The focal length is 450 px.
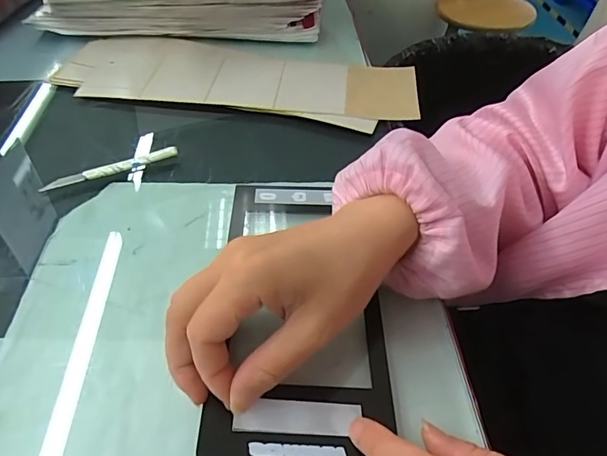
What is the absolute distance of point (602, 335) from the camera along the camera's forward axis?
1.363 ft

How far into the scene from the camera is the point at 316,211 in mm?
344

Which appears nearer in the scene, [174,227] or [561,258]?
[561,258]

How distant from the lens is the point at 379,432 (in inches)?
8.90

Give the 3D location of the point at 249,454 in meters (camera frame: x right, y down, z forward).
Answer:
(-0.028, 0.111, 0.231)

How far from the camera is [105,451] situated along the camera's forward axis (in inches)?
9.08

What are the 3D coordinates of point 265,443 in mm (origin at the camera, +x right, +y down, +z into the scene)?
(-20, 107, 234)

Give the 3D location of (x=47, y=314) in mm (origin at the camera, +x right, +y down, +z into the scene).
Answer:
(-164, 54, 282)

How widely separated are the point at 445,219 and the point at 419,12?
5.051 ft

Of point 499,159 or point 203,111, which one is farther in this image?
point 203,111

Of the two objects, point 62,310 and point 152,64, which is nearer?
point 62,310

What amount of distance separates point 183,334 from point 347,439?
0.098 m

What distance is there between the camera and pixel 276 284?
21.6cm

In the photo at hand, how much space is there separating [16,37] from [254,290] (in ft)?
1.619

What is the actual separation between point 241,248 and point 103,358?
11.8 cm

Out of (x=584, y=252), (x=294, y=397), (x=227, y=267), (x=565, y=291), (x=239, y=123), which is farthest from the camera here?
(x=239, y=123)

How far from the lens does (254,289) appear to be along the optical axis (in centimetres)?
21.3

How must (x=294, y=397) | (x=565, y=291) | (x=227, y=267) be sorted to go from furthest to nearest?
1. (x=565, y=291)
2. (x=294, y=397)
3. (x=227, y=267)

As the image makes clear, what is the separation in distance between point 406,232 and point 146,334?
0.547 ft

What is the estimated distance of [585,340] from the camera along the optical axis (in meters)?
0.419

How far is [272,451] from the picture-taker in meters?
0.232

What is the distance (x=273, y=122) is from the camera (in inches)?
16.52

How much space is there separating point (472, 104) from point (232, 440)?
0.971 metres
